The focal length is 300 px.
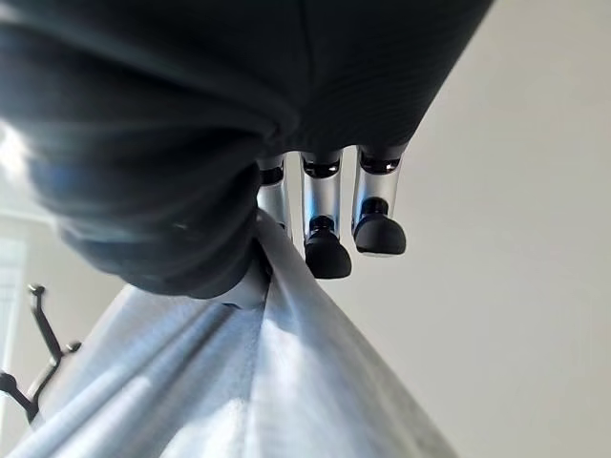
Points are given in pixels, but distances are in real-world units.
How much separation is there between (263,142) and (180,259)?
35 millimetres

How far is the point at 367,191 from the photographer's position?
0.142 metres

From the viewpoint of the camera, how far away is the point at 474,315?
489mm

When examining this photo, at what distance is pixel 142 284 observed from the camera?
8.2cm

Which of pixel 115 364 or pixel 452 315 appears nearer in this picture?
pixel 115 364

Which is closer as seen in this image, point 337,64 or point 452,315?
point 337,64

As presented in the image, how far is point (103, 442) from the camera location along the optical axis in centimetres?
10.9

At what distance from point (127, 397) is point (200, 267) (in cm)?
7.1

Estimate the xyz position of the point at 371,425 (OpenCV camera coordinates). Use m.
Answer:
(0.026, 0.058, 0.096)

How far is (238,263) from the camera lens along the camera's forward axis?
0.300 feet

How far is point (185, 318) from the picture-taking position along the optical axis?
0.114m

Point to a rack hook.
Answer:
(47, 333)

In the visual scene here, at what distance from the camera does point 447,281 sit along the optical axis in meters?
0.507

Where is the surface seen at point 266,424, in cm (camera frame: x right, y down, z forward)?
(-0.9, 6.5, 10.9)

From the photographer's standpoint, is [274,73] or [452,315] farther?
[452,315]

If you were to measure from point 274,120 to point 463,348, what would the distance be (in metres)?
0.546

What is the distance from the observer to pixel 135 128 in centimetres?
5.1
